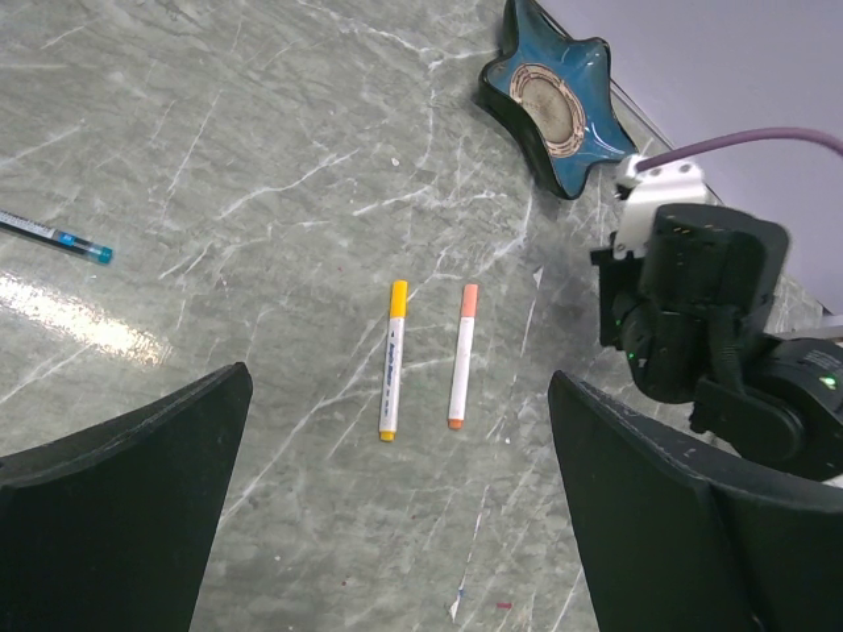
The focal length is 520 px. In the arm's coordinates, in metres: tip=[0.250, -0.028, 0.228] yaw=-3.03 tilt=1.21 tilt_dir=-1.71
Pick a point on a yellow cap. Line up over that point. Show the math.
Yellow cap: pixel (399, 289)
Going straight down, the gripper lands at: (223, 417)
Offset right in the image ~ 0.122 m
Offset up in the image ~ 0.105 m
Image right, in the arm's axes = (cos(yaw), sin(yaw)) = (cos(-3.03), sin(-3.03)) = (-0.994, -0.111)
Image up, in the arm's axes = (-sin(yaw), cos(yaw)) = (0.111, -0.994)
Move = offset right * image right + offset up * image up = 0.122 * (-0.994, -0.111) + 0.105 * (0.111, -0.994) = (-0.110, -0.118) m
Goal = tip + move = (0.250, -0.028) + (-0.110, -0.118) = (0.140, -0.146) m
Length of the move = sqrt((-0.110)**2 + (-0.118)**2) = 0.161 m
Lined up already (within 0.02 m)? 0.161 >= 0.02, so no
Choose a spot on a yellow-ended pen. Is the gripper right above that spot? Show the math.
Yellow-ended pen: pixel (387, 427)
Going straight down, the gripper lands at: (223, 417)
Offset right in the image ~ 0.117 m
Offset up in the image ~ -0.002 m
Image right, in the arm's axes = (cos(yaw), sin(yaw)) = (cos(-3.03), sin(-3.03)) = (-0.994, -0.111)
Image up, in the arm's axes = (-sin(yaw), cos(yaw)) = (0.111, -0.994)
Move = offset right * image right + offset up * image up = 0.117 * (-0.994, -0.111) + (-0.002) * (0.111, -0.994) = (-0.117, -0.011) m
Goal = tip + move = (0.250, -0.028) + (-0.117, -0.011) = (0.133, -0.039) m
Length of the move = sqrt((-0.117)**2 + (-0.011)**2) = 0.118 m
Lined up (within 0.02 m)? 0.118 >= 0.02, so no
